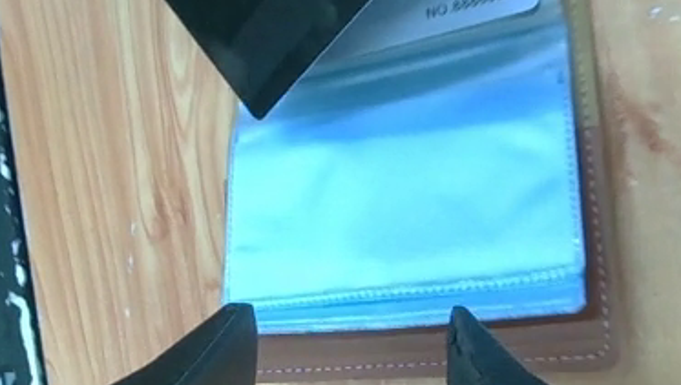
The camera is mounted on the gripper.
- deeper of the point at (581,283) and the point at (212,265): The point at (212,265).
- depth to the point at (104,92): 26.1 centimetres.
- the point at (212,188) depth value: 24.4 centimetres.
- farther item, the point at (422,316) vs the point at (391,358): The point at (391,358).
- the point at (104,92)–the point at (212,188) distance: 5.2 centimetres.
